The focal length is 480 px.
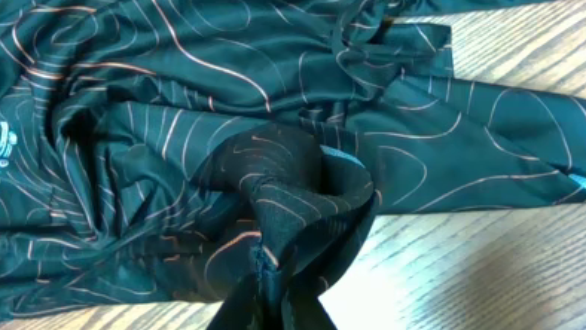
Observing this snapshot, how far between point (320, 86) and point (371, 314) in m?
0.159

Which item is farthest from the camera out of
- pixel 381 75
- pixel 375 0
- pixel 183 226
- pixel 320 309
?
pixel 183 226

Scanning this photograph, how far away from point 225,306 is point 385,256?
271 mm

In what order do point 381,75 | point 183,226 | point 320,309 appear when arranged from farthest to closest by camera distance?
point 183,226 > point 381,75 > point 320,309

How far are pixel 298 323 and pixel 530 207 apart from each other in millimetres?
281

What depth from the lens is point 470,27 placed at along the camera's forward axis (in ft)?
1.040

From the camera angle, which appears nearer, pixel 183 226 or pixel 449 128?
pixel 449 128

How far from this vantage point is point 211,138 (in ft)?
1.078

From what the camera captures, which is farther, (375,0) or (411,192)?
(411,192)

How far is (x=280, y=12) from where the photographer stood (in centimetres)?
32.6

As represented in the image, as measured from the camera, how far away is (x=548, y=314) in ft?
1.065

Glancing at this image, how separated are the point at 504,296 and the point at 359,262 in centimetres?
9.6

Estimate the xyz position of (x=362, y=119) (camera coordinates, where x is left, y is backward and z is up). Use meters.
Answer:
(-0.045, -0.319, 0.030)

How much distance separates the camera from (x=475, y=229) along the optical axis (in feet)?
1.073

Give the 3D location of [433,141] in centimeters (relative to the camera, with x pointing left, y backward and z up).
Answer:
(-8.9, -30.9, 1.5)

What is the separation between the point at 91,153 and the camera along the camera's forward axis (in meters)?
0.350

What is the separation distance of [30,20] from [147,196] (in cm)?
16.0

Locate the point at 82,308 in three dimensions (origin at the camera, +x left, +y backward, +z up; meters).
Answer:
(0.161, -0.370, -0.109)

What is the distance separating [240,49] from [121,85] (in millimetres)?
90

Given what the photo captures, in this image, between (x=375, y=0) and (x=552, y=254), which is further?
(x=552, y=254)

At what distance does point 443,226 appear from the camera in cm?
33.0

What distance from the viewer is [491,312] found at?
33.0cm

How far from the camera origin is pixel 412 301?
337 mm
